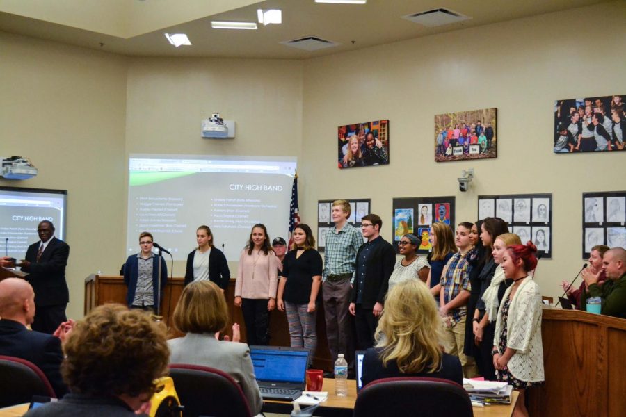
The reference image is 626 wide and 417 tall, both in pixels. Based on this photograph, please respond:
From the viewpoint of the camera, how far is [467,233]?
6.01 metres

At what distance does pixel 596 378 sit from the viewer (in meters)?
4.35

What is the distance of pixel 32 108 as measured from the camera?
30.3ft

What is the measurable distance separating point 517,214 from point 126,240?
5.47 metres

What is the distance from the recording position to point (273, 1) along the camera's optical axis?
24.9 ft

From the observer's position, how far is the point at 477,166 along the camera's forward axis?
8.02 meters

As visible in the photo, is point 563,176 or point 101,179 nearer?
point 563,176

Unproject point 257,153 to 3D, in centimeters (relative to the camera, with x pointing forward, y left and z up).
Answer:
(988, 81, 79)

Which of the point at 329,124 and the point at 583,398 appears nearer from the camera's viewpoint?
the point at 583,398

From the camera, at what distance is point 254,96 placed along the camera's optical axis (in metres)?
9.97

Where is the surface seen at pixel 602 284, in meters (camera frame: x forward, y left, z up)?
(5.09, -2.15, -0.57)

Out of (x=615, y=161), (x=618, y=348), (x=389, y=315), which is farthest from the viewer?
(x=615, y=161)

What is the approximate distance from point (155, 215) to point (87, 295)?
1.81 meters

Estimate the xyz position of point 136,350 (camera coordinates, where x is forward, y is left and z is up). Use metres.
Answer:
(1.62, 0.42, -0.34)

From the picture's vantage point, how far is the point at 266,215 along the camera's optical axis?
973 cm

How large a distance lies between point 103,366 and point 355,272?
5180 mm

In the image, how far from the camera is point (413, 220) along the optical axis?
8531mm

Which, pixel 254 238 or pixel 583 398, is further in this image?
pixel 254 238

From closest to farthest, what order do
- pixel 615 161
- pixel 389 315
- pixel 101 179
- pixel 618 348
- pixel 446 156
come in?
1. pixel 389 315
2. pixel 618 348
3. pixel 615 161
4. pixel 446 156
5. pixel 101 179

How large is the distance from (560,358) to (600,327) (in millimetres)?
355

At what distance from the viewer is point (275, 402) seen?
321 centimetres

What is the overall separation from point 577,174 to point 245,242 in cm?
454

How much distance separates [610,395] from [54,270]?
216 inches
